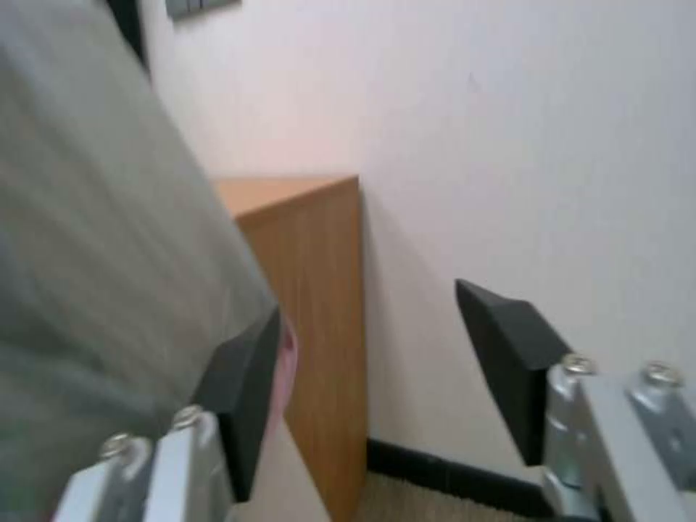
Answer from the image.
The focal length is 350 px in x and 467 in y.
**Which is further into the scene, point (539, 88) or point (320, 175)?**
point (320, 175)

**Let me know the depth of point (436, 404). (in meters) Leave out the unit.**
0.629

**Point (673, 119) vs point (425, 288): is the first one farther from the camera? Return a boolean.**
False

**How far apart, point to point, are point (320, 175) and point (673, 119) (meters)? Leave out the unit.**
0.490

